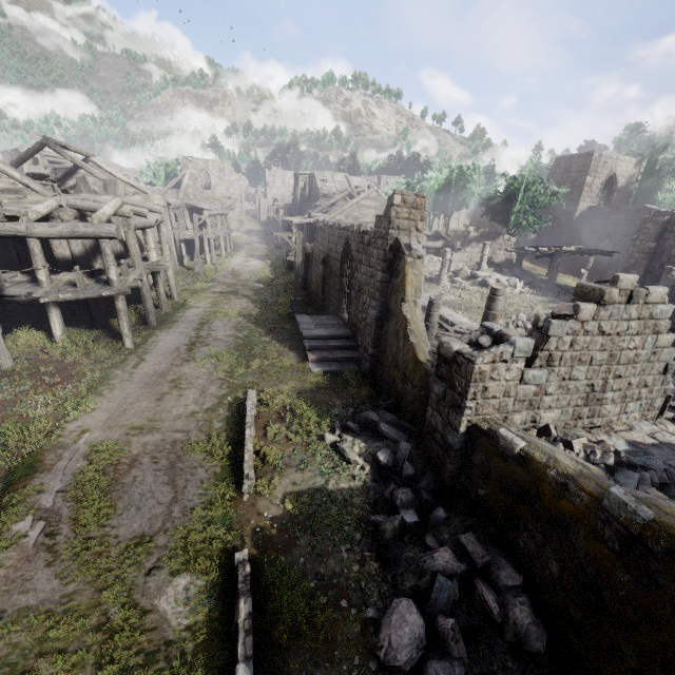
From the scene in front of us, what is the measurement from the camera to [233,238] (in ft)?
177

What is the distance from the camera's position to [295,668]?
17.9 ft

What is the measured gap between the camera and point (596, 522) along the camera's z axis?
16.9ft

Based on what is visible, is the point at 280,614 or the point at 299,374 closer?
the point at 280,614

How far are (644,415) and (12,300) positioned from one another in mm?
22003

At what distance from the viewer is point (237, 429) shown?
1002 cm

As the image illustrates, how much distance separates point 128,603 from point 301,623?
2983 millimetres

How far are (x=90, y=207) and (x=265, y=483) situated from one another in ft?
45.9

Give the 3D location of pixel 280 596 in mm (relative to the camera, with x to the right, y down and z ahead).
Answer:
(-1068, 4813, 6273)

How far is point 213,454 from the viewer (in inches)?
352

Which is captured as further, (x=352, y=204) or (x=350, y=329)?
(x=352, y=204)

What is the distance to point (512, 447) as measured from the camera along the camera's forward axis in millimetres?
6574

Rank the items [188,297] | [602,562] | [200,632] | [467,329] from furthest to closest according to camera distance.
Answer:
1. [188,297]
2. [467,329]
3. [200,632]
4. [602,562]

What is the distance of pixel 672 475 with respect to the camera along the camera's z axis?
780 cm

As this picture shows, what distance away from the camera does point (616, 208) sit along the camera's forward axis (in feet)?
95.7

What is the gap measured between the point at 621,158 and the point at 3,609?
149ft

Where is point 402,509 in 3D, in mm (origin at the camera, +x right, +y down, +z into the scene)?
(1469, 3906, 7645)

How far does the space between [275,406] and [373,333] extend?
4.41 m

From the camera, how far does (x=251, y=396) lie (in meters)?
10.1

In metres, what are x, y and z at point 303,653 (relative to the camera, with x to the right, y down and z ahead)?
(-0.57, 5.26, 5.62)

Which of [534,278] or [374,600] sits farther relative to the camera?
[534,278]

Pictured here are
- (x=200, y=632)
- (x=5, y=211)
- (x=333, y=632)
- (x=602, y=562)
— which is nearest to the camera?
(x=602, y=562)

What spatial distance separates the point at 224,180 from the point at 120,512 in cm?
5360
